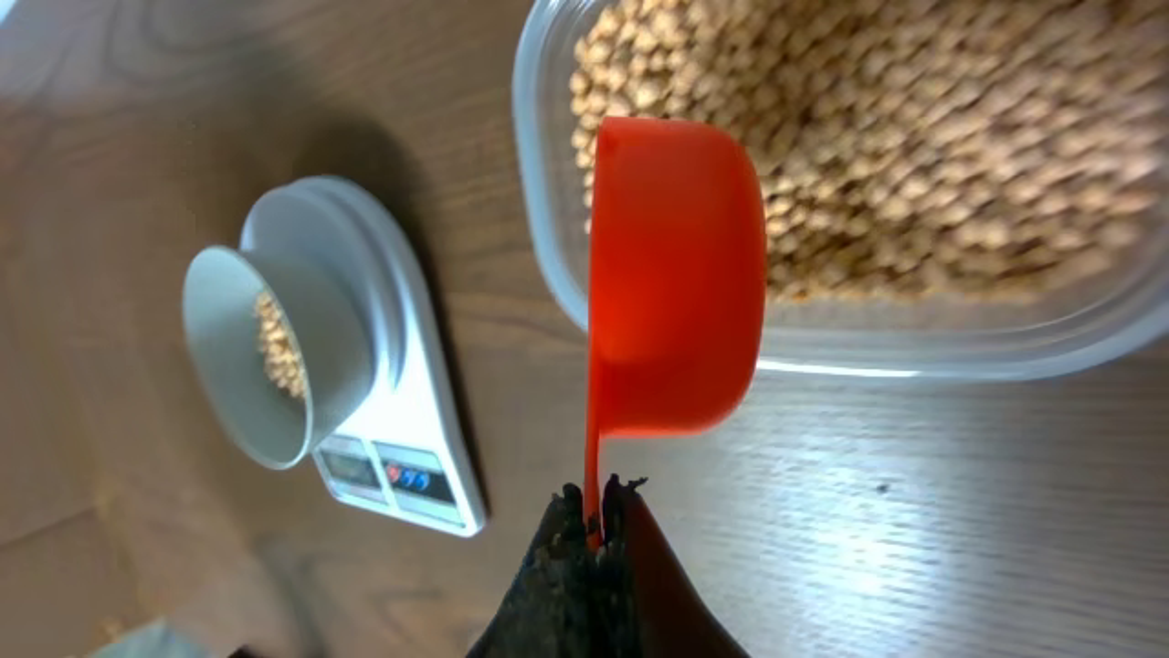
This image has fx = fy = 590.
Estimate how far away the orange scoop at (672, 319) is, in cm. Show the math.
True size ≈ 2.9 cm
Edges: (590, 317), (760, 322)
Apparent size = √((760 − 590)² + (322 − 317)²) = 170 px
Distance = focal length × true size ÷ apparent size = 590 × 2.9 ÷ 170 = 10.1 cm
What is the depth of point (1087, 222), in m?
0.130
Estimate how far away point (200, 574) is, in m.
0.723
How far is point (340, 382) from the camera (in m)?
0.293
